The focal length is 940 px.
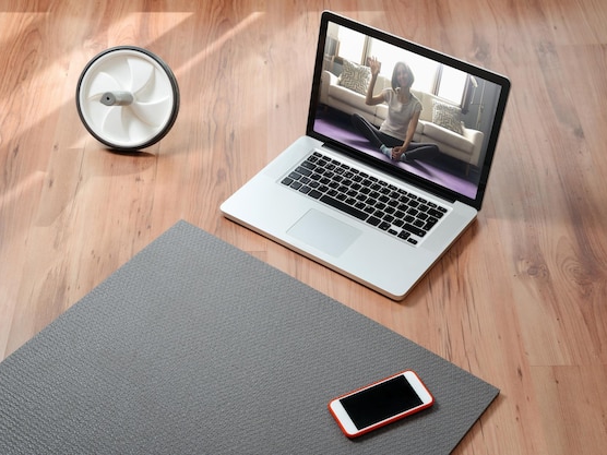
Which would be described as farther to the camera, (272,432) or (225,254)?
(225,254)

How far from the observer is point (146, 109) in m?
1.71

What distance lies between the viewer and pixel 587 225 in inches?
64.3

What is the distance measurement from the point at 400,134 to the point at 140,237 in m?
0.48

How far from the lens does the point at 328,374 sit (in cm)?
138

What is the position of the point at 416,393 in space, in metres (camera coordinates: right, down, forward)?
(0.16, 0.24, 1.35)

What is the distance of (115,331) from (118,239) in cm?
22

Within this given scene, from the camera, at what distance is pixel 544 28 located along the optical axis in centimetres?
210

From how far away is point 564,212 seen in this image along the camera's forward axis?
1.66 meters

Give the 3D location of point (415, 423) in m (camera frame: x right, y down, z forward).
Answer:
(0.16, 0.28, 1.32)

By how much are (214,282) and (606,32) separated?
3.70ft

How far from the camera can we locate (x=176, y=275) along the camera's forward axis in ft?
5.00

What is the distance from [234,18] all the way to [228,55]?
15 cm

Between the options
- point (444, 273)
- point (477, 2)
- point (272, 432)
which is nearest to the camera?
point (272, 432)

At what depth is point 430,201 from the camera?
1.63 m

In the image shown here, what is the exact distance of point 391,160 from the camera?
1652mm

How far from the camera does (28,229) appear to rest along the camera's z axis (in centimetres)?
161

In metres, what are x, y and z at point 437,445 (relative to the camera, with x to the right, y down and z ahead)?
(0.18, 0.30, 1.29)

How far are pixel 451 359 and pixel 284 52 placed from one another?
0.89m

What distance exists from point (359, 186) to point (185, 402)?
1.72 ft

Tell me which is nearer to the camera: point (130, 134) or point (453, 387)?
point (453, 387)

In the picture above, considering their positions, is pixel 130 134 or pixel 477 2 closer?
pixel 130 134

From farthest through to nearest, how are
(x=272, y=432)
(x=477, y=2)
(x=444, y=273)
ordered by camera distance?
(x=477, y=2) > (x=444, y=273) > (x=272, y=432)
